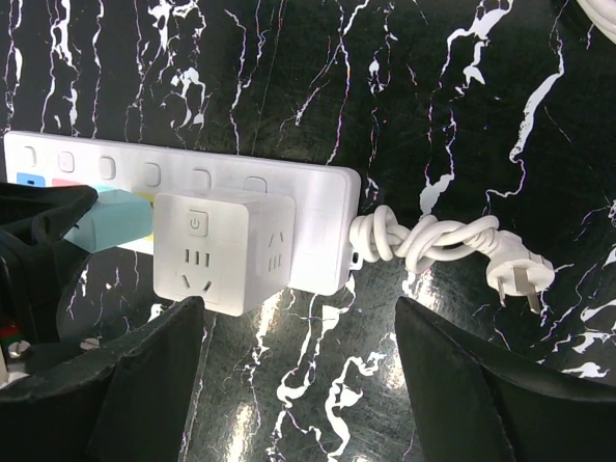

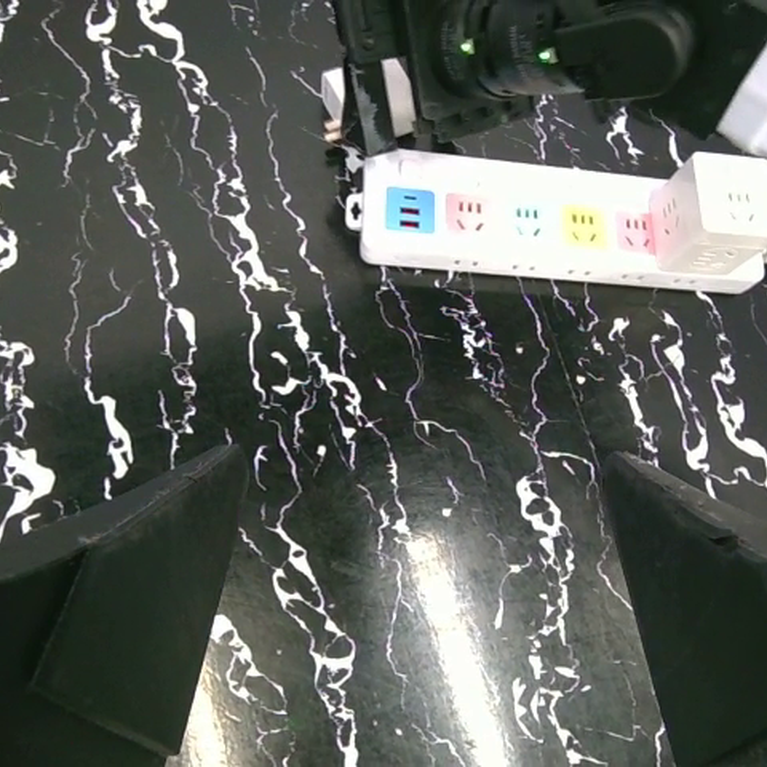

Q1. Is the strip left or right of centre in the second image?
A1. right

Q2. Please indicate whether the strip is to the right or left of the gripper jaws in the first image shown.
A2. left

